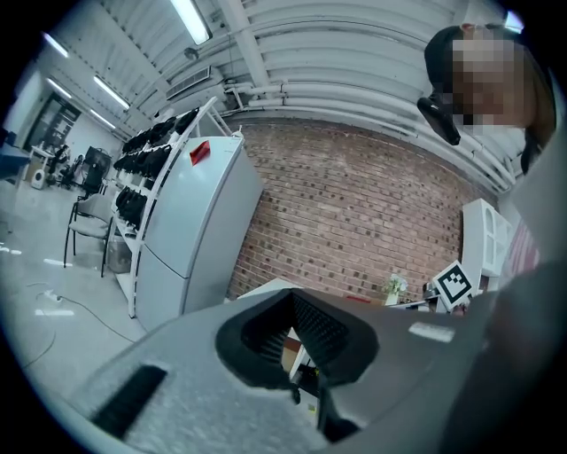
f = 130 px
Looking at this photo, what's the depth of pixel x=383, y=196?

The depth is 105.0 centimetres.

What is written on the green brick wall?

The brick wall is reddish-brown rather than green, and no writing is visible on it.

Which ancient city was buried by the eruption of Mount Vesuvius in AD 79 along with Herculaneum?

Pompeii

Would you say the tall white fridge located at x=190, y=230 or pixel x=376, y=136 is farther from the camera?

Pixel x=376, y=136 is further away.

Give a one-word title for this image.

Workshop

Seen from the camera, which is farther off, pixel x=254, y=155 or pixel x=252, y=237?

Probably pixel x=254, y=155.

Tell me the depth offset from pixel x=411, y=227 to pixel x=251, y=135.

54.8 centimetres farther.

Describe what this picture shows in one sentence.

A fisheye view from a gripper shows a workshop-like room with a brick wall, a pale fridge, a rack of dark items and a person at the right edge.

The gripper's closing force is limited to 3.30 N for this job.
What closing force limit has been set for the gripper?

The gripper's closing force limit is 3.30 N.

